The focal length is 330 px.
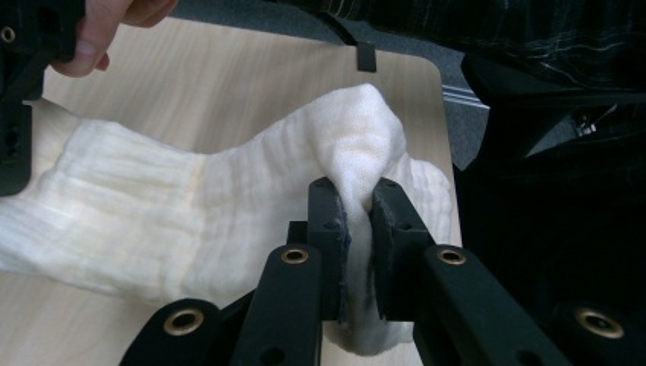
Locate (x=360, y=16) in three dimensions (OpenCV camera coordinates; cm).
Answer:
(2.4, -10.6, 20.9)

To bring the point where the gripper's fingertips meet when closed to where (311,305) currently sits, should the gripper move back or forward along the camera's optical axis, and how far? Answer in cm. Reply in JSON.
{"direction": "back", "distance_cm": 5.6}

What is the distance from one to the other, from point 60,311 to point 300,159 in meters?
0.198

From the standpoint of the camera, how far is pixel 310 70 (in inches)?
13.62

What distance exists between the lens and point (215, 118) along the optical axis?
300 mm

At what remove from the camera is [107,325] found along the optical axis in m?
0.205

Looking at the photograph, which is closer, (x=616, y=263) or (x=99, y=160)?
(x=99, y=160)

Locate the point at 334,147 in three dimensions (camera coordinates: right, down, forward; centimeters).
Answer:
(0.4, -1.3, 12.0)

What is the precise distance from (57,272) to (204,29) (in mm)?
320

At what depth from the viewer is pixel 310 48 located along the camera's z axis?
36.5 cm

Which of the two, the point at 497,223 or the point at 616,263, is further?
the point at 497,223

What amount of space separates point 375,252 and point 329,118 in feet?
0.193

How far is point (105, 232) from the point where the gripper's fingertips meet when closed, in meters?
0.088

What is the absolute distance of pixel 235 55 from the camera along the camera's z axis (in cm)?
34.6

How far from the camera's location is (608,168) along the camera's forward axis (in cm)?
29.1

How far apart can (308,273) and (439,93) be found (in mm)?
332

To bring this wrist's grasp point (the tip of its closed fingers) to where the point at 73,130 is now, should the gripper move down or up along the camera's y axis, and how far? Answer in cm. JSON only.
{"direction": "up", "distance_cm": 3.1}

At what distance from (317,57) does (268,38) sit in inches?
2.34

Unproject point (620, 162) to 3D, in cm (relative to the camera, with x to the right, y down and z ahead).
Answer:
(25.9, -1.8, 28.6)

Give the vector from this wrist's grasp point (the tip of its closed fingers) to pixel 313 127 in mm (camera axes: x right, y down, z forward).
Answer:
(-13, -29, 14)

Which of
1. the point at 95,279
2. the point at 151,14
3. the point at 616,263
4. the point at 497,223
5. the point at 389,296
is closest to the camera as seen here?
the point at 389,296

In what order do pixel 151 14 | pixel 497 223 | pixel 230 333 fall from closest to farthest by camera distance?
1. pixel 230 333
2. pixel 151 14
3. pixel 497 223

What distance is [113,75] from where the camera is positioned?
1.029 feet

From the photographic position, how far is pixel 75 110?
0.943 feet

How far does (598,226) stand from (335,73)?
280 mm

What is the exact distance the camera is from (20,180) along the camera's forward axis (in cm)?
12.9

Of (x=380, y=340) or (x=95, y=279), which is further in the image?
(x=95, y=279)
